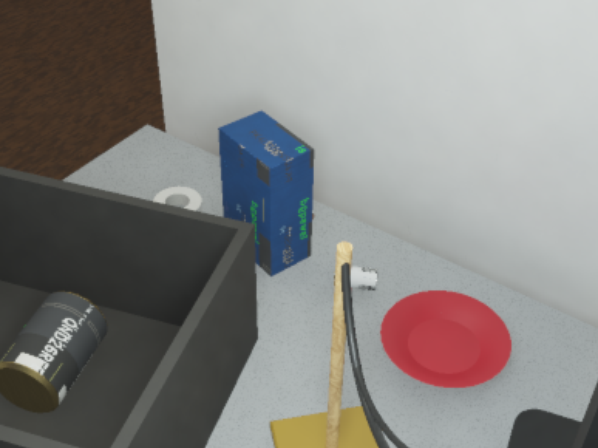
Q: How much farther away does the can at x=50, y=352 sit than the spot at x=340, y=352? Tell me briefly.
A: 134 millimetres, approximately.
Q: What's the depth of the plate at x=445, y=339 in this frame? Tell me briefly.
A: Around 961 millimetres.
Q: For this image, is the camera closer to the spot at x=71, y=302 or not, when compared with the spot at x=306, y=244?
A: Yes
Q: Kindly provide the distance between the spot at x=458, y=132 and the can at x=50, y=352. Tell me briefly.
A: Best guess: 518 millimetres.
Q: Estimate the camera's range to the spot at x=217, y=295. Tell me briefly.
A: About 785 millimetres.
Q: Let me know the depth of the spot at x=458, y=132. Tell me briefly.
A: Roughly 1012 millimetres.
